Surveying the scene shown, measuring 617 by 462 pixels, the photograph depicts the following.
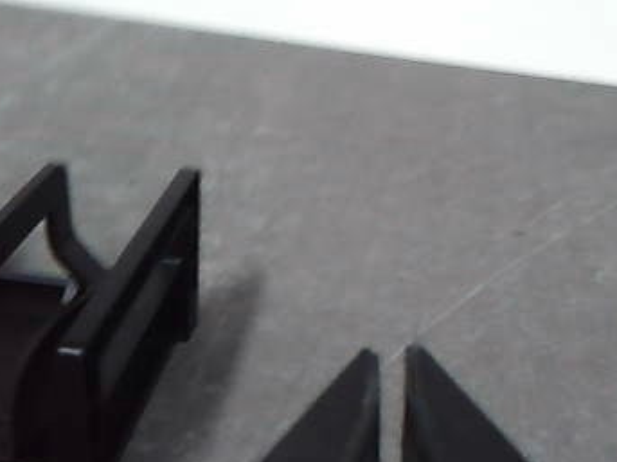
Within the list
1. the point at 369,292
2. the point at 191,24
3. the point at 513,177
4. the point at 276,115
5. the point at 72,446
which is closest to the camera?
the point at 72,446

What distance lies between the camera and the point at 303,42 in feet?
2.394

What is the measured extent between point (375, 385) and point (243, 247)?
1.051ft

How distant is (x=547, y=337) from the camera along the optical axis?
14.91 inches

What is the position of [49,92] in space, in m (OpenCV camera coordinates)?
(-0.179, -0.097, 0.580)

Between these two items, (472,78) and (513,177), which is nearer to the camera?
(513,177)

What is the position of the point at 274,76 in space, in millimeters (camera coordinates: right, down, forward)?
(-27, -124, 645)

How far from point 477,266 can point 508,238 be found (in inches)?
1.58

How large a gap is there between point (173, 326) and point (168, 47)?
15.51 inches

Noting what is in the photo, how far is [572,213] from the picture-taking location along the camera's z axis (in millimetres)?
486

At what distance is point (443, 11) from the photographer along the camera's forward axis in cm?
69.5

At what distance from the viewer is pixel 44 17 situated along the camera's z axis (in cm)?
71.9

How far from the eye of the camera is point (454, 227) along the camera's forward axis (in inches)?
18.13

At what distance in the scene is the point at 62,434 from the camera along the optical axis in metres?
0.249

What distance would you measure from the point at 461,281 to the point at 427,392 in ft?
1.039

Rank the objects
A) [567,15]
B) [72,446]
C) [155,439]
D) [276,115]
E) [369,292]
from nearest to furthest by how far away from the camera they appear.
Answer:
[72,446], [155,439], [369,292], [276,115], [567,15]

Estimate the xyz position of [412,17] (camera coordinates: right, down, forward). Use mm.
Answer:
(92, -189, 702)

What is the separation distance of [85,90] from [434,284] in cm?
31.1

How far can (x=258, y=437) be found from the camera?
31.5 centimetres

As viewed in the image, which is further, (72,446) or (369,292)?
(369,292)

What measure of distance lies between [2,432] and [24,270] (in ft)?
0.448

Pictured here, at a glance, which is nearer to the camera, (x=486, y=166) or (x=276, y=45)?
(x=486, y=166)

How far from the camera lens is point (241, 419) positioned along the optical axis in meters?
0.324
